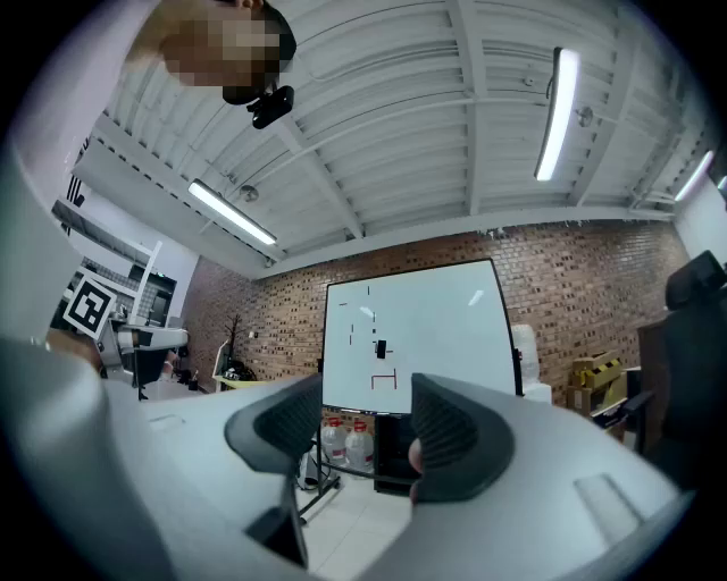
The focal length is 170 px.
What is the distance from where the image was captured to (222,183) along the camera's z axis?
1518mm

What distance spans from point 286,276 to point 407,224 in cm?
207.6

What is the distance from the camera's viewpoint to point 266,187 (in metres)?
1.713

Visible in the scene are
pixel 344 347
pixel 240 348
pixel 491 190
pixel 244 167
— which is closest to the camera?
pixel 344 347

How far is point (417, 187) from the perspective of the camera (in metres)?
1.822

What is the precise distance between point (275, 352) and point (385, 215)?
2.495m

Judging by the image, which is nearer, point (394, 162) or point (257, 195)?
point (257, 195)

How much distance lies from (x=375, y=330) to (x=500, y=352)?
2.457 feet

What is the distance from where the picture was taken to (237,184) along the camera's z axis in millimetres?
1587

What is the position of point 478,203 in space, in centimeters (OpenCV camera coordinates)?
(139.8, -104.2, 174.3)

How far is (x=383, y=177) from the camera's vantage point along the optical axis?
5.643 feet

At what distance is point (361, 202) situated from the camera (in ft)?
6.728

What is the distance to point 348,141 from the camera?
4.401 ft

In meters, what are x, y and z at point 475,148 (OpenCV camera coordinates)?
(1.035, -1.315, 1.162)

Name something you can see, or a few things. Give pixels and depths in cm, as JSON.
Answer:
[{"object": "eraser", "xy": [381, 348], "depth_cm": 102.6}, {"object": "whiteboard", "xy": [443, 330], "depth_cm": 92.9}]

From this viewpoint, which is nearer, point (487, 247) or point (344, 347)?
point (344, 347)

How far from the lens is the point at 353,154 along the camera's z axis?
147.8 centimetres

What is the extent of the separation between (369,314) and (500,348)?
815 millimetres
